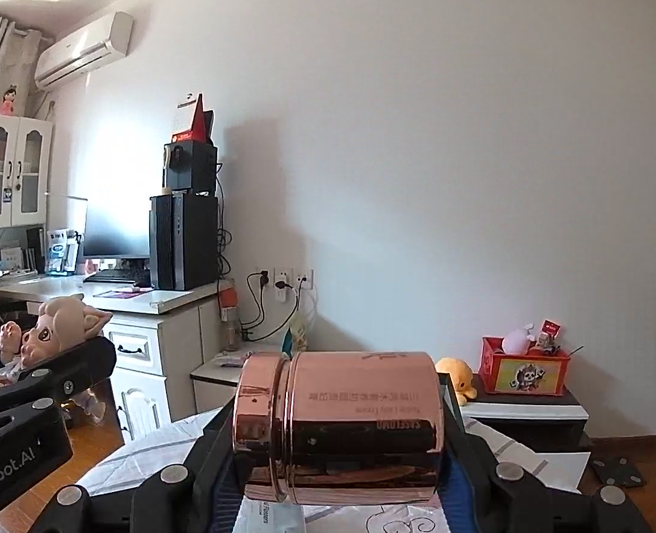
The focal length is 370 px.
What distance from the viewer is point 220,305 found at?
4.949 feet

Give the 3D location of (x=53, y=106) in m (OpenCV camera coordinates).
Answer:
(-1.898, -1.180, 1.892)

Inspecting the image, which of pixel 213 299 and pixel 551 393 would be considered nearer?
pixel 551 393

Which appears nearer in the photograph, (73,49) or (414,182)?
(414,182)

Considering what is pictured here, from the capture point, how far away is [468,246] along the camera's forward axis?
141.4cm

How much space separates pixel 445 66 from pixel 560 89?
0.529 metres

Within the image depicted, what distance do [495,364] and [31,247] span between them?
9.017 ft

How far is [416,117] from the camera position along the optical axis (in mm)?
1422

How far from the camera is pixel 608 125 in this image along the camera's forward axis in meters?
1.227

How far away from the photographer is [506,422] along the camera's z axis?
107.0 centimetres

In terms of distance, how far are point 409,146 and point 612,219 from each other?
3.111ft

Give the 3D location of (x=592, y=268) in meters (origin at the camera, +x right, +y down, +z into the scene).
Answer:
(1.121, -0.025, 1.297)

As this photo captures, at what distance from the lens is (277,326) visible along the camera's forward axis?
1583 mm

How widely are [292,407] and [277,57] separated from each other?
1.778 m

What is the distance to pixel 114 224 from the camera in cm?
158.7

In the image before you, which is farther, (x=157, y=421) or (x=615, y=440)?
(x=615, y=440)

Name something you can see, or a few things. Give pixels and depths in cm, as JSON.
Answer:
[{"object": "rose-gold metal tin", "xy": [340, 427], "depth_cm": 8.1}]

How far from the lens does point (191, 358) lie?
1305 millimetres
